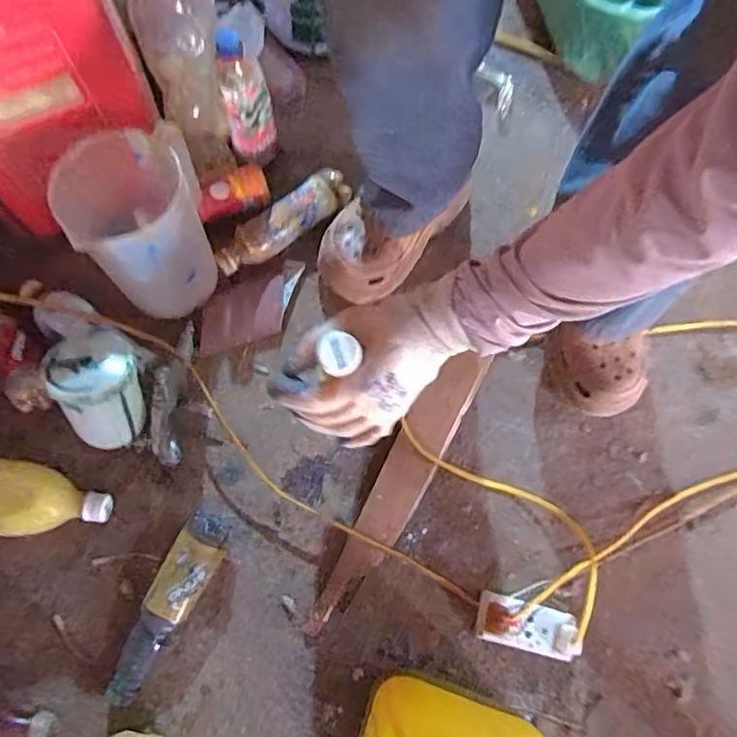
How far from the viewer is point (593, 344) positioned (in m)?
0.663

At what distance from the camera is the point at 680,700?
62.8 centimetres

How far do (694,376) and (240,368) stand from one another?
600 millimetres

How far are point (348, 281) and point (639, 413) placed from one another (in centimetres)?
41.0

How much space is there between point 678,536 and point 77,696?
705 millimetres

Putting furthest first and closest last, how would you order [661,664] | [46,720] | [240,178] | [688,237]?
[240,178]
[661,664]
[46,720]
[688,237]

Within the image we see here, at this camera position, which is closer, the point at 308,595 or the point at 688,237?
the point at 688,237

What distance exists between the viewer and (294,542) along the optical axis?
0.675m

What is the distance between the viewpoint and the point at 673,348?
0.751 metres

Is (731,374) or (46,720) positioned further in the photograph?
(731,374)

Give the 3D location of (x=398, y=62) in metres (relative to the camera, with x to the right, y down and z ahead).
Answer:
(0.025, -0.255, 0.469)

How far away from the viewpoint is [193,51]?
2.083 ft

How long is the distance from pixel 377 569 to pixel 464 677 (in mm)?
149

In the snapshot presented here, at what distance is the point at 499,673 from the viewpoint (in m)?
0.636

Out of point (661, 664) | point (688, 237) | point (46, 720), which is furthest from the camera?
point (661, 664)

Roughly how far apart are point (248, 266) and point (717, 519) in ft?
2.197

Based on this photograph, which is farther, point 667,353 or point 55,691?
point 667,353

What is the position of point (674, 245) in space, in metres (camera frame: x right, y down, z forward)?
(0.152, -0.061, 0.279)

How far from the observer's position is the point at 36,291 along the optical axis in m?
0.693

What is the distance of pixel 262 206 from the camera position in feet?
2.569

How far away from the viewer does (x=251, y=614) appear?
655 mm

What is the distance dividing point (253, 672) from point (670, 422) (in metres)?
0.594

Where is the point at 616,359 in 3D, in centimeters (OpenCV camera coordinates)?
(30.0, -1.1, 68.0)
